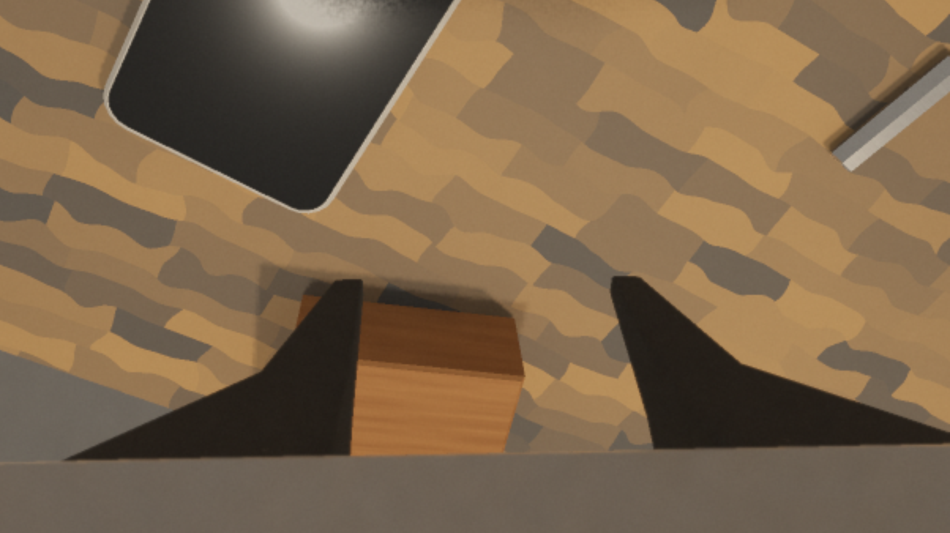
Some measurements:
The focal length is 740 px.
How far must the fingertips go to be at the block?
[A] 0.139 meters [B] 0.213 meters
A
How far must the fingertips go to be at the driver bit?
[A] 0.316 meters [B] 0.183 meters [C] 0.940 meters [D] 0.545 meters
B
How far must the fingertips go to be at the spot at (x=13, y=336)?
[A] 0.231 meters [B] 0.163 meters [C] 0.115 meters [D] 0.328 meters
A
